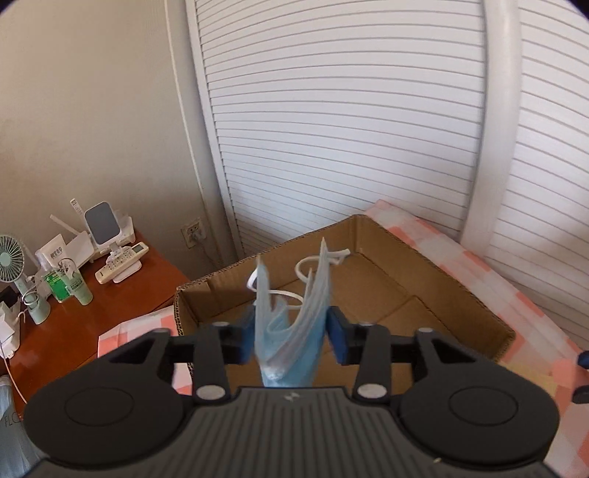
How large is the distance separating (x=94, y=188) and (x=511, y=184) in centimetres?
91.3

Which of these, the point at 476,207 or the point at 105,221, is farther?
the point at 105,221

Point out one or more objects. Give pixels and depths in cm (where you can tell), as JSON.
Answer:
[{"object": "wooden nightstand", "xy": [92, 308], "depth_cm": 42.4}, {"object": "crumpled blue face mask", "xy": [290, 324]}, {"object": "open cardboard box", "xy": [432, 268], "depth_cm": 25.3}]

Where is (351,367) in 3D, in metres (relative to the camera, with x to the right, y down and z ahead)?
(0.057, 0.116, 0.240)

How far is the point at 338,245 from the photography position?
0.355 metres

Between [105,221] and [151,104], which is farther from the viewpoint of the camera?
[151,104]

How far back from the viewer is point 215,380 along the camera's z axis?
0.061m

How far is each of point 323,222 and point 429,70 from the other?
1.392 ft

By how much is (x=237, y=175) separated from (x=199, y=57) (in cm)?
38.8

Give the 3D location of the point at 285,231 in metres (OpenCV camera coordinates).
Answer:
(-0.018, -0.040, 0.792)

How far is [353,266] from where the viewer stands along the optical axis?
357 mm

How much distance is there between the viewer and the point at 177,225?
862mm

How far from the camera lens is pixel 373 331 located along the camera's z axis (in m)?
0.093

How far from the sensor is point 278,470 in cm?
3.6

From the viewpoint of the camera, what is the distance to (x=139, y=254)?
0.510m

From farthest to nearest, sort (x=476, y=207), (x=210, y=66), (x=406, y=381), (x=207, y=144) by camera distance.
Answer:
(x=207, y=144) > (x=210, y=66) > (x=476, y=207) > (x=406, y=381)

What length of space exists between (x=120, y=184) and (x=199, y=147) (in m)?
0.274

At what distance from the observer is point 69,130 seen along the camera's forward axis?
1.584ft
